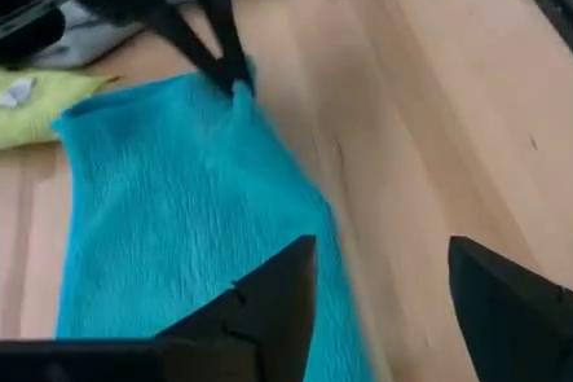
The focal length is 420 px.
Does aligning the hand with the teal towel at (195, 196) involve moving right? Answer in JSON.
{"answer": false}
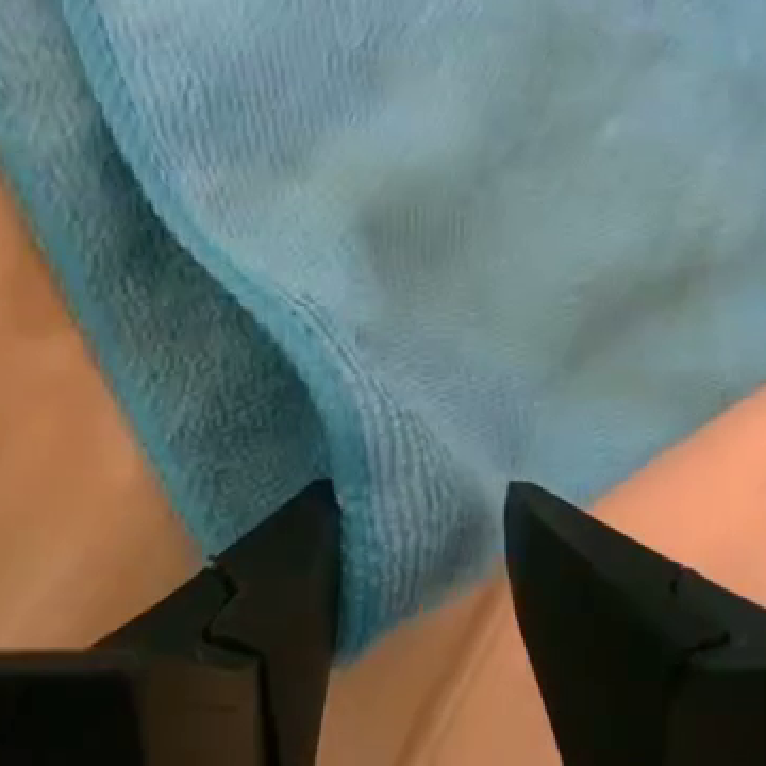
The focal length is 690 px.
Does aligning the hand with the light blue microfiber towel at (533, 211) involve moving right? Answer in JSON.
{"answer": true}
